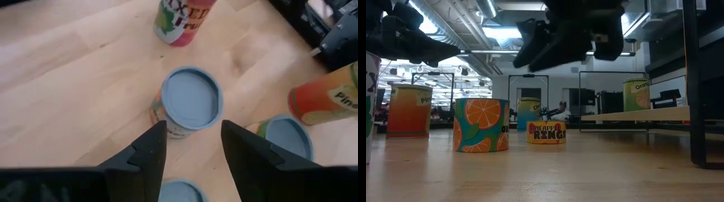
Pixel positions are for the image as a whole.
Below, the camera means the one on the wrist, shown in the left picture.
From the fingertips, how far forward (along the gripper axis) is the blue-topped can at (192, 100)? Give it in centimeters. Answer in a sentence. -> Measured along the approach axis, the fingertips are short of the blue-topped can at (192, 100) by 6.6 centimeters.
